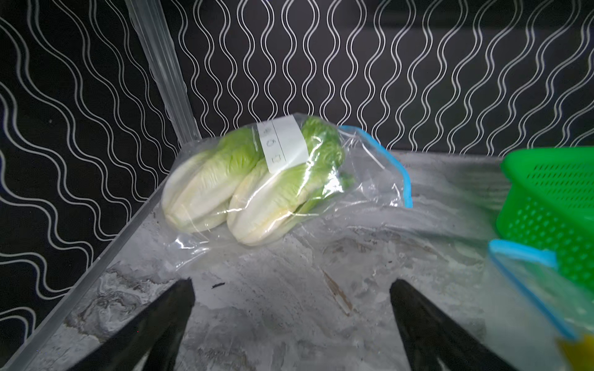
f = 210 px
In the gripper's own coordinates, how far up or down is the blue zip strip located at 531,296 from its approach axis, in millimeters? Move the gripper 132 mm down.
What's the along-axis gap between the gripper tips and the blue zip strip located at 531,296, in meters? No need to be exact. 0.09 m or so.
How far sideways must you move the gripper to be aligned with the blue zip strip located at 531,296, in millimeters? My estimate is 268 mm to the right.
